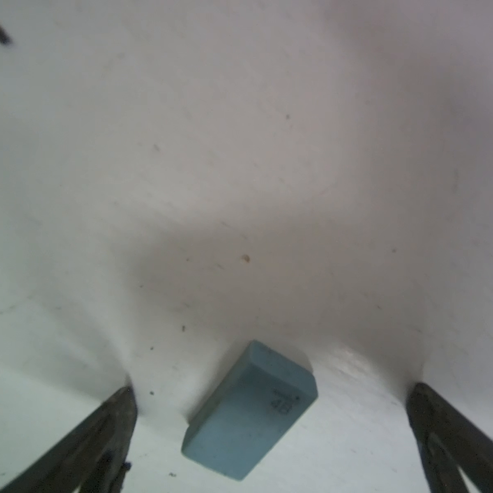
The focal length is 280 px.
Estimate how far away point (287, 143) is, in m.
0.065
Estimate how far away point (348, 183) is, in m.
0.069
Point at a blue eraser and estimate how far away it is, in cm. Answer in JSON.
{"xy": [252, 409], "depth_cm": 8.4}
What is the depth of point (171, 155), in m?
0.066
